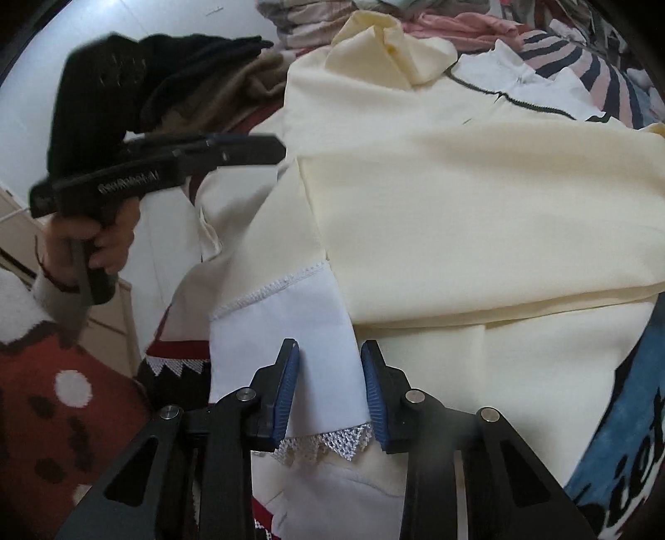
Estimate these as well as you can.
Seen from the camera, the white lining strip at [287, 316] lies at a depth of 130mm.
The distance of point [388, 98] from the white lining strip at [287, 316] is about 207mm.
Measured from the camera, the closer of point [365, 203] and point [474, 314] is point [474, 314].
